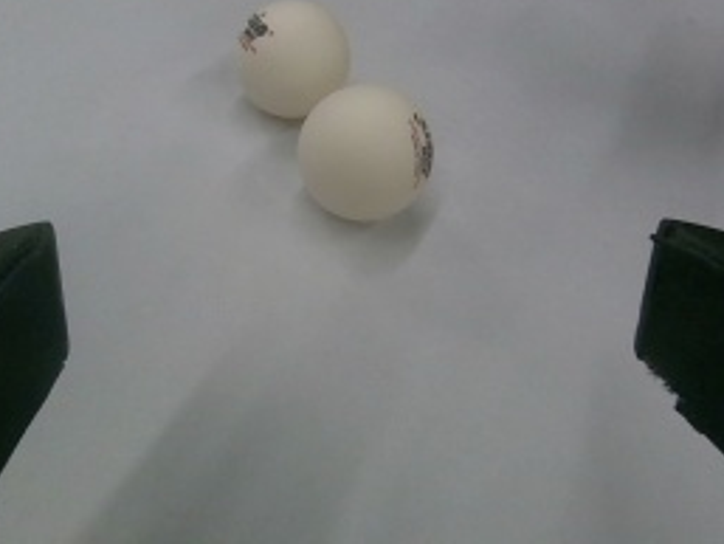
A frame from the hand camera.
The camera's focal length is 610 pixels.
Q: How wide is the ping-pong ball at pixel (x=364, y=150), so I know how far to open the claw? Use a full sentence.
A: The estimated width of the ping-pong ball at pixel (x=364, y=150) is 1.4 in.
